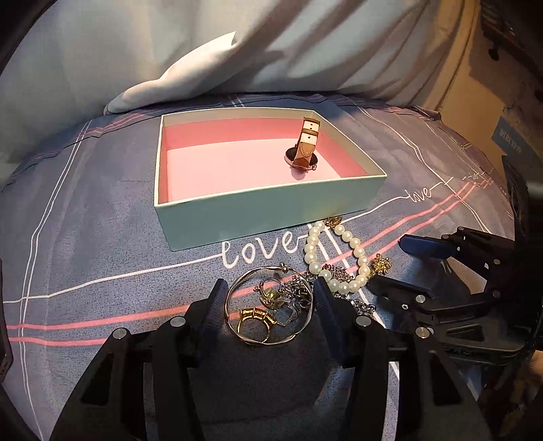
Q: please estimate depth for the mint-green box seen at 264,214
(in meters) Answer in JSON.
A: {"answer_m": 0.153}
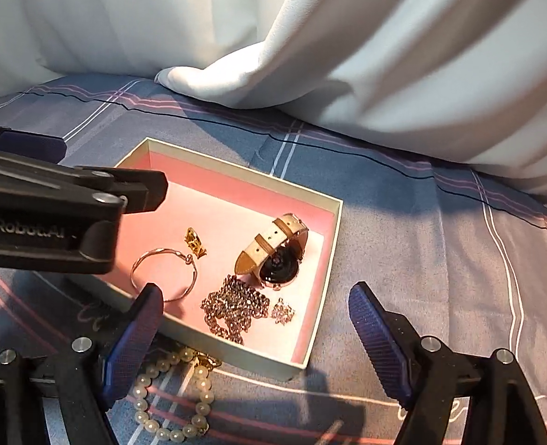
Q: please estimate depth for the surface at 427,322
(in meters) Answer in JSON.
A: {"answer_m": 0.221}
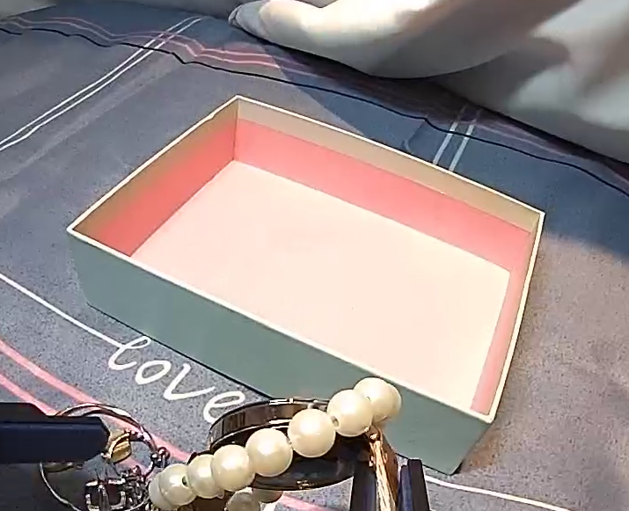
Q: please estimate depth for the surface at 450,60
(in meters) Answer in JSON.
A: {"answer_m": 0.402}
